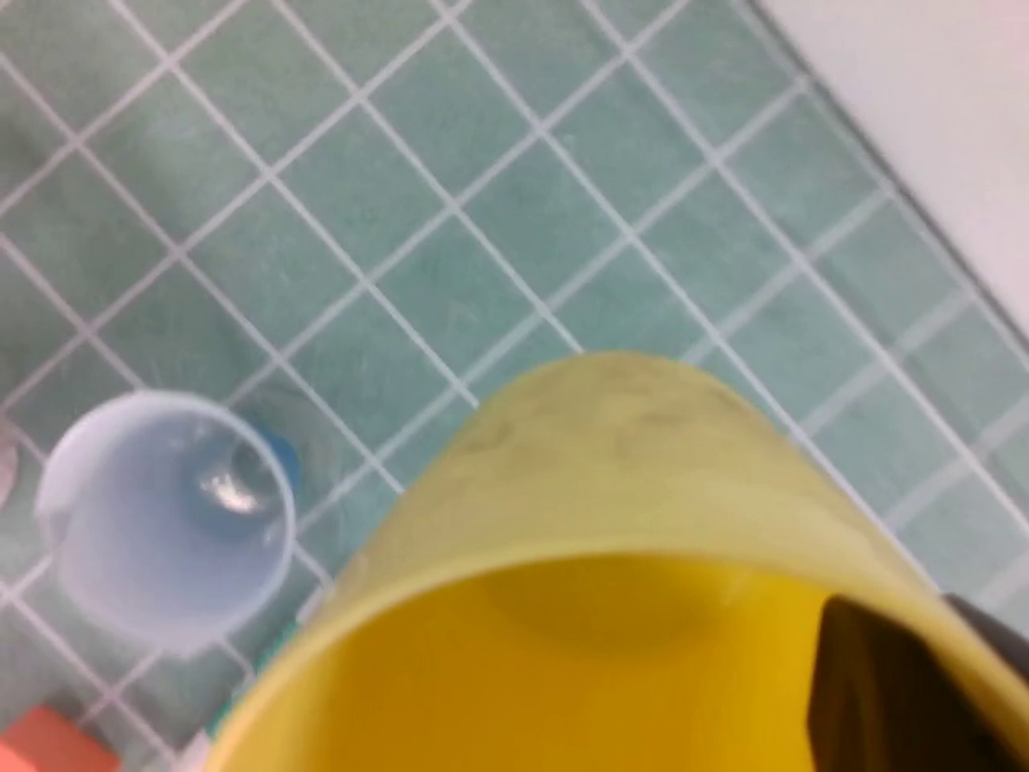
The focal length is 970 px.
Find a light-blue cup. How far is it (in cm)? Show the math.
Position in the image: (166, 507)
Edge pixels: (45, 469), (286, 566)
Size in the image = √((286 − 45)² + (566 − 469)²) = 260 px
Physical size ≈ 8.8 cm
Depth = focal length × physical size ÷ size in the image = 970 × 8.8 ÷ 260 = 32.8 cm
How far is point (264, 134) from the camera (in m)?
0.34
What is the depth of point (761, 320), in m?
0.37
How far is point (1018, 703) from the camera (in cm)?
9.0
